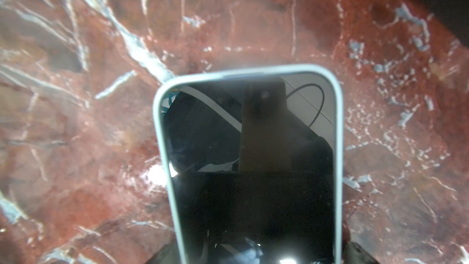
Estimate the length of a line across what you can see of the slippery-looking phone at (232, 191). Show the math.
Physical span ≈ 8.2 cm
Edge pixels: (170, 194), (338, 187)
Span in the image = √((338 - 170)² + (194 - 187)²) = 168 px
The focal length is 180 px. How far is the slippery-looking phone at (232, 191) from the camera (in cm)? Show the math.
Depth = focal length × physical span / span in the image = 180 × 8.2 / 168 = 8.8 cm
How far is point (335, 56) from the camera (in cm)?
7.8
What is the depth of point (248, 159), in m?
0.09
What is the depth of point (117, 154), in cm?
8.7
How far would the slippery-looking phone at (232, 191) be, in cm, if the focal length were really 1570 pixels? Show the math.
Depth = focal length × physical span / span in the image = 1570 × 8.2 / 168 = 76.6 cm
